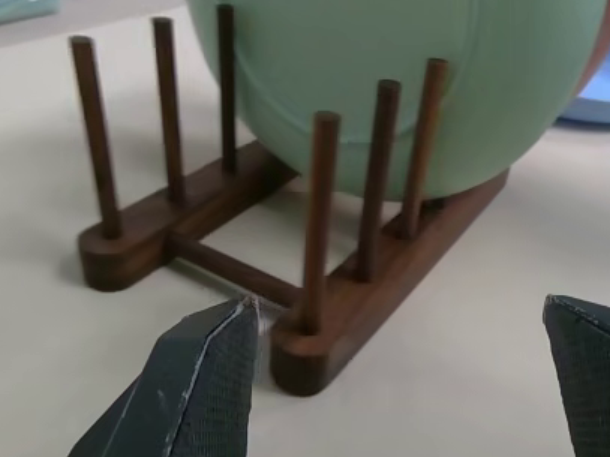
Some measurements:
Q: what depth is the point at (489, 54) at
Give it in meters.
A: Around 0.212 meters
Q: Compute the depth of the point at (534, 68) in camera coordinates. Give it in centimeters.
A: Around 21.3 centimeters
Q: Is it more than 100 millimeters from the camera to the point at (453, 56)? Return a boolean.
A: True
